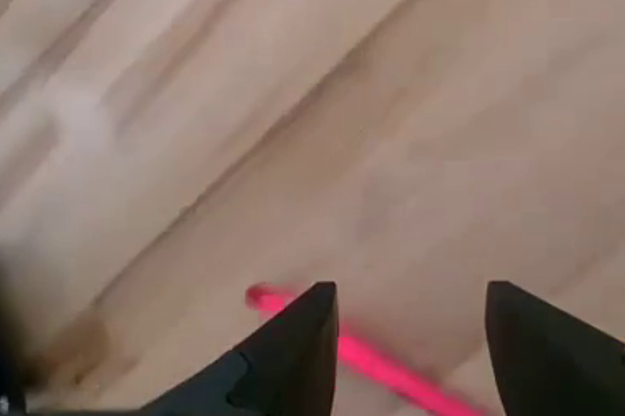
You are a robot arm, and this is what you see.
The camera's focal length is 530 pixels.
1. wrist camera vertical offset from the tool axis to the pink marker near [403, 382]
(in inches) Digits only. Use signs: + is up.
-3.4
2. How far must you still advance to be level with the pink marker near [403, 382]? (in inches) Digits only.
3.5
